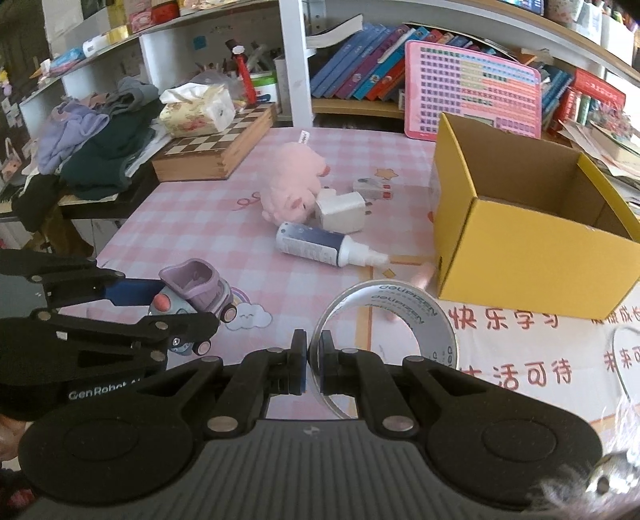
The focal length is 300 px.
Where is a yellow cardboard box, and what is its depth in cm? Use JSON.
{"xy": [532, 230], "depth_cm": 18.5}
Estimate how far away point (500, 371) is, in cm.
21.3
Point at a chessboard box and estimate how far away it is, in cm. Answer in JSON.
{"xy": [203, 157], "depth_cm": 43.4}
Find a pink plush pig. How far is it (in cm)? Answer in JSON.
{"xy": [287, 197], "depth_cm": 31.9}
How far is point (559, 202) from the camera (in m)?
0.337
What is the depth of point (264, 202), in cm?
33.2
